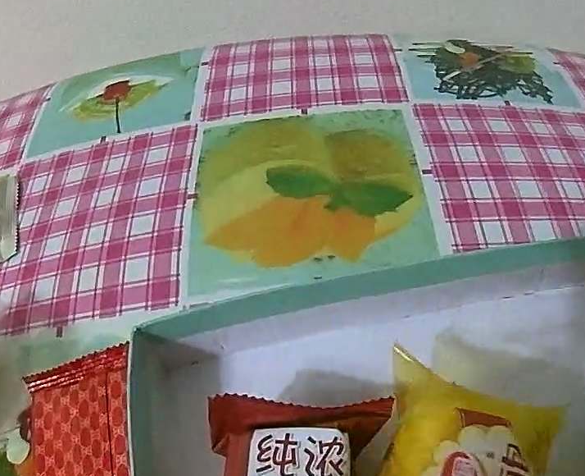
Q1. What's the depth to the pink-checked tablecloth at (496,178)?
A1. about 0.240 meters

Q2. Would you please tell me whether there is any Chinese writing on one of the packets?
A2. Yes, there are Chinese characters on the dark red packet.

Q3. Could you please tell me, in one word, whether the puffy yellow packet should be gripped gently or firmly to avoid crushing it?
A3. Gently

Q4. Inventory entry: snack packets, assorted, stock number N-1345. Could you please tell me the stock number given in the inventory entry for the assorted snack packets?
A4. The stock number is N-1345.

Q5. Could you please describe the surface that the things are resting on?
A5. They are on a table covering patterned with pink-and-white checks and pictures of food.

